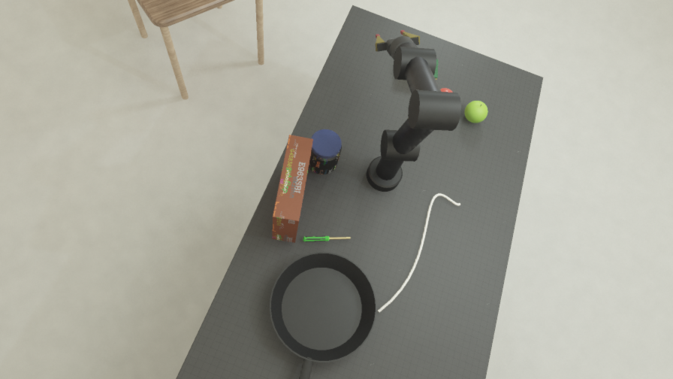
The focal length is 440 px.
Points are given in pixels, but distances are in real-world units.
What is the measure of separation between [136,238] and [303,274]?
906mm

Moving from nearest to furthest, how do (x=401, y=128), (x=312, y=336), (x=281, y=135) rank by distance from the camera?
1. (x=401, y=128)
2. (x=312, y=336)
3. (x=281, y=135)

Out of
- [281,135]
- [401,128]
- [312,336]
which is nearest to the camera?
[401,128]

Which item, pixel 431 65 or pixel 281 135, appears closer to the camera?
pixel 431 65

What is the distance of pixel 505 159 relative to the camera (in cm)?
125.4

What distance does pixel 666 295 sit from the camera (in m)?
1.861

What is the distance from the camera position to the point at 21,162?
170.9cm

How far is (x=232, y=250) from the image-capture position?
1.687 m

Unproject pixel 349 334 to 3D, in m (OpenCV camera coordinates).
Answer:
(0.030, 0.329, 1.007)

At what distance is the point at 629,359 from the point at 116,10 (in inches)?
104.20

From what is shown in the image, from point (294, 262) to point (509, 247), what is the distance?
0.564 meters

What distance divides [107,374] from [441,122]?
4.531 ft

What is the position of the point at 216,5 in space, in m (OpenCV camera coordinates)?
(-0.426, -0.653, 1.574)

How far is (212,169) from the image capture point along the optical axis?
71.08 inches

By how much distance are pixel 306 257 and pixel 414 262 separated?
27.2 centimetres

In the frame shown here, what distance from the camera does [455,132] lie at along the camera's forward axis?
126.7cm

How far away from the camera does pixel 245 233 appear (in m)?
1.069

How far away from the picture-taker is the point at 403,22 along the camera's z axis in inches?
88.90

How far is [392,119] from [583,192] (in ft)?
4.063

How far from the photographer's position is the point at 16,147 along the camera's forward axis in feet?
5.675

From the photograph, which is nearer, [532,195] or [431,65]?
[431,65]

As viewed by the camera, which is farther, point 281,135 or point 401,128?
point 281,135

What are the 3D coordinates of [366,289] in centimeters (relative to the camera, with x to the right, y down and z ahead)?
(7.0, 23.2, 102.5)
